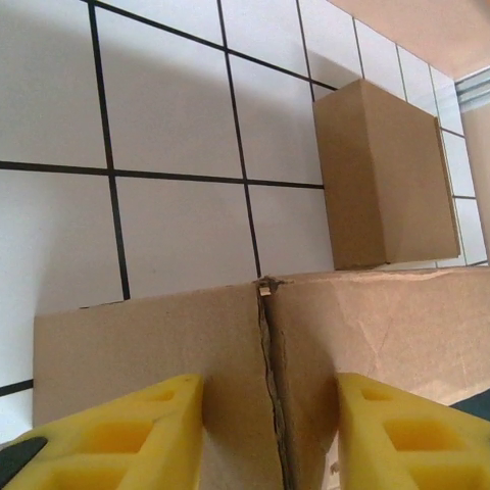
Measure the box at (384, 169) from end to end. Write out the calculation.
Real size ≈ 14.8 cm
Endpoints: (374, 86), (397, 261)
Size in pixels = √((397 − 374)² + (261 − 86)²) = 177 px
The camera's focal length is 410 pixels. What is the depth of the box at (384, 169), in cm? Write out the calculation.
Depth = focal length × real size ÷ size in pixels = 410 × 14.8 ÷ 177 = 34.3 cm
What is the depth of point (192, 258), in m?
0.25
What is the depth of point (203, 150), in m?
0.27
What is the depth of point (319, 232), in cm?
34.0
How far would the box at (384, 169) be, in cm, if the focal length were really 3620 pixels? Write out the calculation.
Depth = focal length × real size ÷ size in pixels = 3620 × 14.8 ÷ 177 = 302.7 cm
